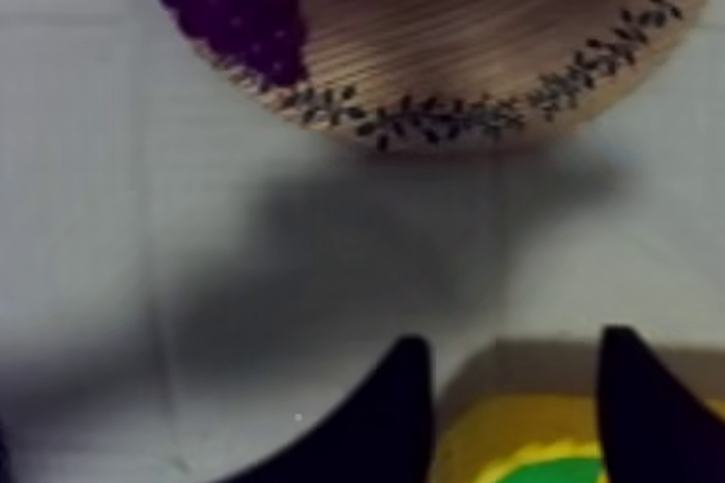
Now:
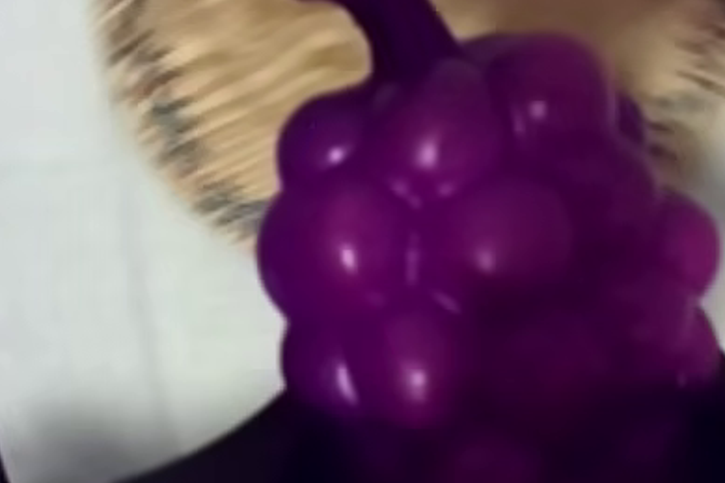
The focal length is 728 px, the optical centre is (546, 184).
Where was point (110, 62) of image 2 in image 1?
out of view
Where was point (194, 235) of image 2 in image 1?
[204, 78]
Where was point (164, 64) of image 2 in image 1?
out of view
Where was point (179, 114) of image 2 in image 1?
out of view
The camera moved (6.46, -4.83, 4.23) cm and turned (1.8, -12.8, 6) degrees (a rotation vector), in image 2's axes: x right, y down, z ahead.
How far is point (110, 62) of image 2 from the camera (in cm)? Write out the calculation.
In image 1: out of view, so can't triangulate
Depth ≈ 28.1 cm
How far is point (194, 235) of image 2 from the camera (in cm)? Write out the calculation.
In image 1: (204, 78)
Lens distortion: too large to triangulate
Depth ≈ 29.1 cm
